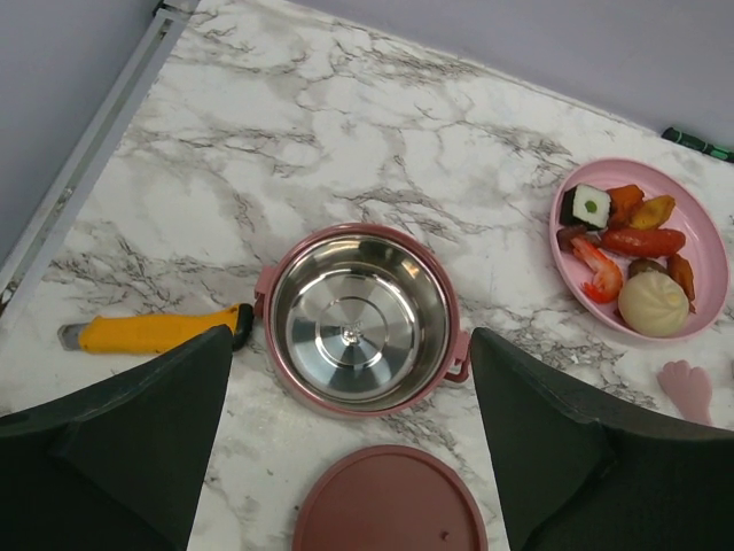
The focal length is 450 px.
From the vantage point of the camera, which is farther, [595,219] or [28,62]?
[595,219]

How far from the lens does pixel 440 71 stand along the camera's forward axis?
50.7 centimetres

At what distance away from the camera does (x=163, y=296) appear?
368 millimetres

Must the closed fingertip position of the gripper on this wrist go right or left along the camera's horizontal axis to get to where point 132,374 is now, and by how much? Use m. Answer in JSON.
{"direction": "left", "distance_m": 0.047}

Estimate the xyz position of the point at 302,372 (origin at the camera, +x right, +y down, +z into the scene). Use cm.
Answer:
(-5.6, 7.4, 36.6)

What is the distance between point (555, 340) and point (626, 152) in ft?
0.857

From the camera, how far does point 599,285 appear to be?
1.425 ft

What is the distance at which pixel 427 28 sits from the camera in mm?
505

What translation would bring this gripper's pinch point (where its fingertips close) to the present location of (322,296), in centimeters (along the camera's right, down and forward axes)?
(-3.4, -0.5, 23.7)

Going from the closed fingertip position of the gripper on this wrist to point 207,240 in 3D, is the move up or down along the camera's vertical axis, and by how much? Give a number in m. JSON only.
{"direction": "up", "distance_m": 0.054}

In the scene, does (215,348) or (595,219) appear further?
(595,219)

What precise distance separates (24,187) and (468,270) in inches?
15.80

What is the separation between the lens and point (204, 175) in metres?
0.410

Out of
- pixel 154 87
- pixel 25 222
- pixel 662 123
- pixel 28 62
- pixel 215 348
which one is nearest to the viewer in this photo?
pixel 215 348

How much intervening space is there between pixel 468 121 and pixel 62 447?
0.493m

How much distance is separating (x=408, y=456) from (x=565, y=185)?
30.6 cm

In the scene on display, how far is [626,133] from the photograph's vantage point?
0.531 m

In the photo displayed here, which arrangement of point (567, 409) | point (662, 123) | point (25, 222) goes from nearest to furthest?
point (567, 409) < point (25, 222) < point (662, 123)

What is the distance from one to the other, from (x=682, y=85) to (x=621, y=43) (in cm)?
9.3

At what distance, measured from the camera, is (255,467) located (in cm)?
33.9

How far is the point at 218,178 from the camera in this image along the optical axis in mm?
412

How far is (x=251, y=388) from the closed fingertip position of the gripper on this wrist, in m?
0.235

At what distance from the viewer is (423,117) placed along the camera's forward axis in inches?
18.93

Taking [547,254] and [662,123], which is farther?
[662,123]

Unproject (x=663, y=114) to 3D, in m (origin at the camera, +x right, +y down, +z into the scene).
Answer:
(0.349, -0.198, 0.529)

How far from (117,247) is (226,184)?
10.7cm

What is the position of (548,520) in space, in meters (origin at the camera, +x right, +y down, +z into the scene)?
(0.034, 0.046, 0.086)
